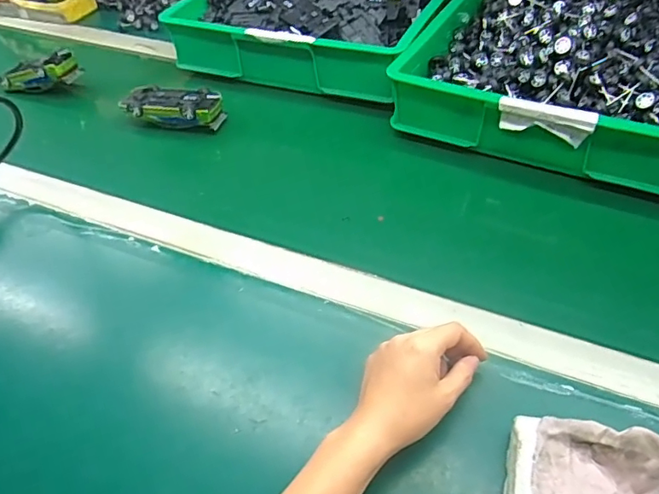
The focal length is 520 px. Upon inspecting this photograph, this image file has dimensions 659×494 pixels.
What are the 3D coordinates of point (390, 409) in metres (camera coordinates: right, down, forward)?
(0.041, 0.110, 0.349)

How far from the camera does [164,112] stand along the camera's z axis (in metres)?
0.691

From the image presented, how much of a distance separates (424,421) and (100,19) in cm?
101.1

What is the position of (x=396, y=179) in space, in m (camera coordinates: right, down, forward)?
(0.085, -0.084, 0.651)

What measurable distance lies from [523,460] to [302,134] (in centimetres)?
52.3

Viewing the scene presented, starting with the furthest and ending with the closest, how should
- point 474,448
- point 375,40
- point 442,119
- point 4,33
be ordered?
1. point 4,33
2. point 375,40
3. point 442,119
4. point 474,448

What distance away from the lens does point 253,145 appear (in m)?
0.736

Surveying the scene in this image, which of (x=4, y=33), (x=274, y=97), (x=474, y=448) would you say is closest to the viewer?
(x=474, y=448)

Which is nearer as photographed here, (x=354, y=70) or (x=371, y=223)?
(x=371, y=223)

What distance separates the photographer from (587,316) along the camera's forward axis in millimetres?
463

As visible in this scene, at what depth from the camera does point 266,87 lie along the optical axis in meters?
0.795

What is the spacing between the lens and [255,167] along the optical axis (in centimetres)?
69.8

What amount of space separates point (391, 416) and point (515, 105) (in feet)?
1.216

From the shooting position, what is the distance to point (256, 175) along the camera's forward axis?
0.682 meters

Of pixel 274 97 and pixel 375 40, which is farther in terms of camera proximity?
pixel 274 97

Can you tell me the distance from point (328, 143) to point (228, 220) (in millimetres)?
200

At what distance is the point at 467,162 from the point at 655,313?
0.889 ft

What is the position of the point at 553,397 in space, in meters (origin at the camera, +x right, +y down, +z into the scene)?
(0.177, 0.118, 0.399)

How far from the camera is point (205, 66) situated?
2.564ft

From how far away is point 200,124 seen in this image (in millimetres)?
682

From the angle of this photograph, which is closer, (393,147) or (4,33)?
(393,147)

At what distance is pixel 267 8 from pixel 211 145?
0.682 feet

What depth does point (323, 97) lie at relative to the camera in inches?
29.85
